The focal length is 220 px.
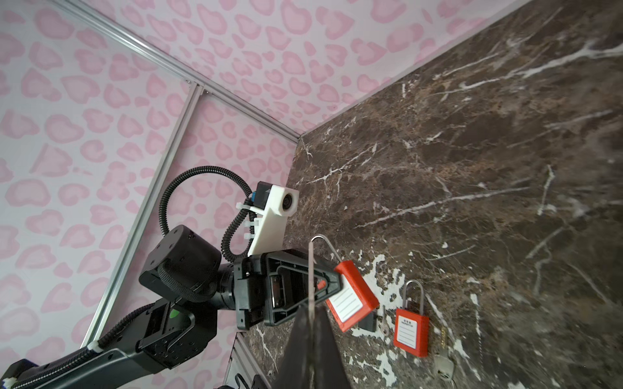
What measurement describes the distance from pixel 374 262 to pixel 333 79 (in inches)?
18.47

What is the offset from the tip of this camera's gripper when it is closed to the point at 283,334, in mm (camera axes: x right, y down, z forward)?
(-65, 278, 455)

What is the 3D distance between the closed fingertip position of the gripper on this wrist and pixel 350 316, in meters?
0.115

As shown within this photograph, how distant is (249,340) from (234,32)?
829mm

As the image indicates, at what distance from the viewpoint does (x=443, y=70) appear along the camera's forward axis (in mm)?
408

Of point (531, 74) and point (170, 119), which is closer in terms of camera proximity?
point (531, 74)

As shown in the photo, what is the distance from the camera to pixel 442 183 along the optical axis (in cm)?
34.0

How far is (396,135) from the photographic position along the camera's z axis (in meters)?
0.454

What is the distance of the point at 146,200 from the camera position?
2.069 feet

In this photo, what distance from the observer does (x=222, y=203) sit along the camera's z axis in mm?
782

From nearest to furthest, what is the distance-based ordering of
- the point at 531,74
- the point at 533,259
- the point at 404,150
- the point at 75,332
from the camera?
the point at 533,259
the point at 531,74
the point at 404,150
the point at 75,332

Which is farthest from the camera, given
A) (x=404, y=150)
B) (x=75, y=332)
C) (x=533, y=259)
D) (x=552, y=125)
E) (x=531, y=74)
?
(x=75, y=332)

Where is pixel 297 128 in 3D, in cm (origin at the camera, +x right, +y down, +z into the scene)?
(-5.0, -25.6, 88.8)

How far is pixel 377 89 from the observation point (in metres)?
0.559

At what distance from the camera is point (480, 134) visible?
1.040ft

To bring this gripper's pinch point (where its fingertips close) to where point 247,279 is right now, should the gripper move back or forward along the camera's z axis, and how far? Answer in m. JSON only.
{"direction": "forward", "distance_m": 0.121}

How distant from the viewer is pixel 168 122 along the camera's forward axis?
27.85 inches

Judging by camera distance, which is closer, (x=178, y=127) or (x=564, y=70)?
(x=564, y=70)

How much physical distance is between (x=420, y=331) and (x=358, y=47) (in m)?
0.534

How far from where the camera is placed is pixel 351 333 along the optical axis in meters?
0.388

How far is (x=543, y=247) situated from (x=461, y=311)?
0.357ft

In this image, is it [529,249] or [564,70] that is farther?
[564,70]

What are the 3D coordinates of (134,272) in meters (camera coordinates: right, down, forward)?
(-0.510, 0.210, 0.634)

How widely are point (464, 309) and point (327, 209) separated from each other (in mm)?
347

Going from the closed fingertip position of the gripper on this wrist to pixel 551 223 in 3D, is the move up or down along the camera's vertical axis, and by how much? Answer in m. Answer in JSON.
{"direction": "up", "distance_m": 0.023}

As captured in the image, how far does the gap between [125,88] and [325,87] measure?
1.968 ft

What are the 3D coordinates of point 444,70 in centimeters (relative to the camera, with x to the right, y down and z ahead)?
(25.0, -21.7, 40.6)
